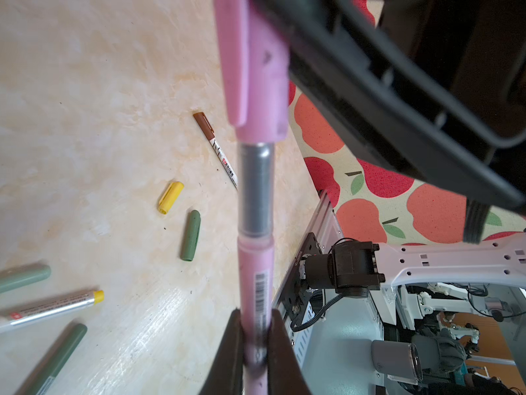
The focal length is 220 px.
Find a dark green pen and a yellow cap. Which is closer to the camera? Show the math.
Dark green pen: at (49, 372), depth ~ 15.4 cm
Yellow cap: at (172, 192), depth ~ 26.2 cm
Compare the depths: 15.4 < 26.2
Closer: dark green pen
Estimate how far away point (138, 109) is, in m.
0.263
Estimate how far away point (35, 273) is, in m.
0.159
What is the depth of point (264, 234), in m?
0.066
